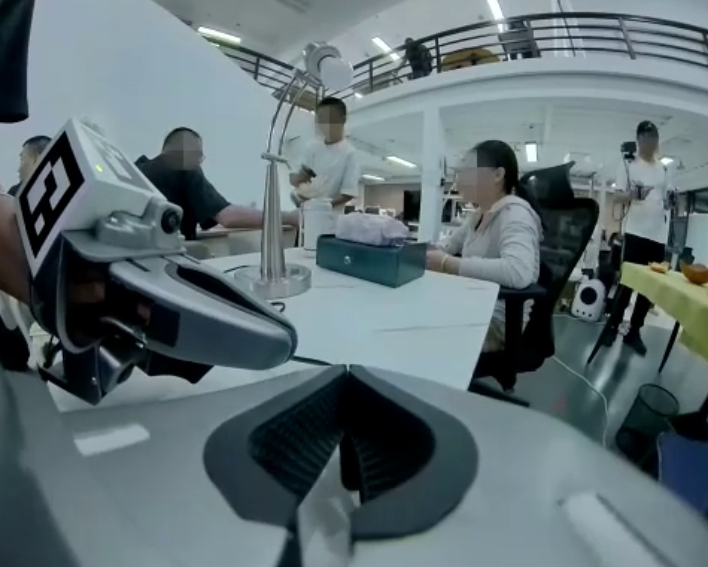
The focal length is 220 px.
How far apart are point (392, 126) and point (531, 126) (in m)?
2.30

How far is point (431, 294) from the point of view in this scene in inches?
16.13

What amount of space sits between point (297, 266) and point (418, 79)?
132.93 inches

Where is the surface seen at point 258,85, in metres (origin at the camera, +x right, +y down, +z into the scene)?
(-0.960, -1.930, 1.626)

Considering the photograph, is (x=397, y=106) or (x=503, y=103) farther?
(x=397, y=106)

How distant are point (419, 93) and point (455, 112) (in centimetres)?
56.8

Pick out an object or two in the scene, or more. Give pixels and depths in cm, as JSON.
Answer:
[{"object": "curved stem", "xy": [272, 211], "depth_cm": 38.1}, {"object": "green box", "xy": [373, 258], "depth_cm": 45.8}]

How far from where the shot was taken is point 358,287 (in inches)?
17.35

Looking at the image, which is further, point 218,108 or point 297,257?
point 218,108

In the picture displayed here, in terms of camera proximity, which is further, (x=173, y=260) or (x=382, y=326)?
(x=382, y=326)

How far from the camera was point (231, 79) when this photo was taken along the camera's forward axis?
4.656ft

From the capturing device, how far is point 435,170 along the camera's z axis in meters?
2.61

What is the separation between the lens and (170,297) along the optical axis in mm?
110

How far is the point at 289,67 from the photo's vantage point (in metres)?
3.04

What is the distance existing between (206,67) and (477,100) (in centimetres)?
296.7

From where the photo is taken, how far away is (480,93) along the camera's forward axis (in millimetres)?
1933

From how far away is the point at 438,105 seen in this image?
2.30 meters

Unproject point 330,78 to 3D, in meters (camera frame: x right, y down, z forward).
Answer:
(-0.035, -0.293, 0.245)
